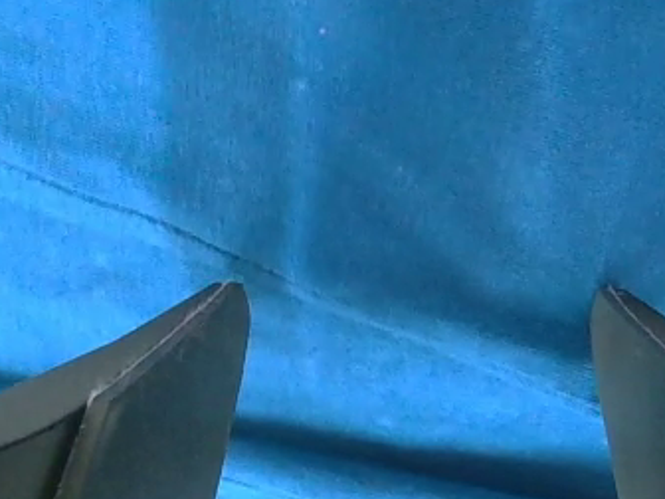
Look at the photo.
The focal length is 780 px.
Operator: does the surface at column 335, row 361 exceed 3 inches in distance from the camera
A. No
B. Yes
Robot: B.
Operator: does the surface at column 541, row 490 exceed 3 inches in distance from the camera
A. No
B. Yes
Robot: B.
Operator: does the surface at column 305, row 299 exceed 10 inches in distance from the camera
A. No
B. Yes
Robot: A.
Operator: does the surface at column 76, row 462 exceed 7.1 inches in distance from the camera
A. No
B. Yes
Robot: A.
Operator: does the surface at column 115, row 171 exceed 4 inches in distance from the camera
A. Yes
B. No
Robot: A.
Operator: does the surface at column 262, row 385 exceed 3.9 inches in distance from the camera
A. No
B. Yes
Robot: B.
